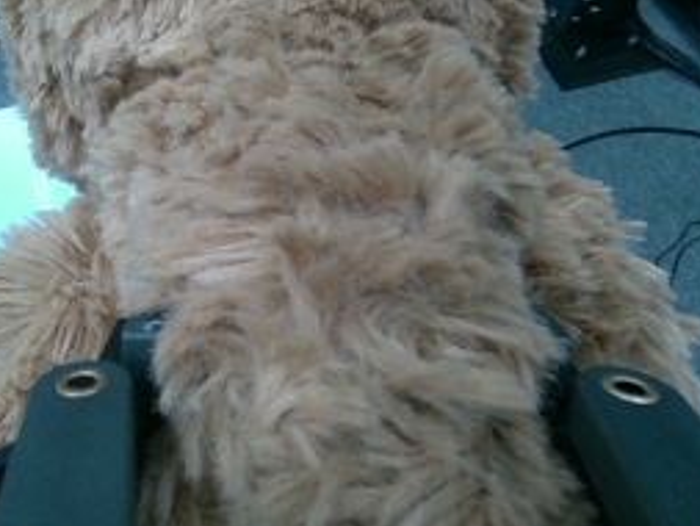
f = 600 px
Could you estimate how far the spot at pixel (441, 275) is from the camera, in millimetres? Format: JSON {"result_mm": 75}
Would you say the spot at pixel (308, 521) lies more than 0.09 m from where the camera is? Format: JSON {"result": false}
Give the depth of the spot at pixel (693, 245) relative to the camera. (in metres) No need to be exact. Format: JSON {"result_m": 1.36}
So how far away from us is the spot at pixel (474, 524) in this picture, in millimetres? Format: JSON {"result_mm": 67}
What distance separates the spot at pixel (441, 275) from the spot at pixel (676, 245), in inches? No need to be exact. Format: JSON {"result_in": 57}
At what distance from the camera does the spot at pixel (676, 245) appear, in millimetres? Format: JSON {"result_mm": 1353}
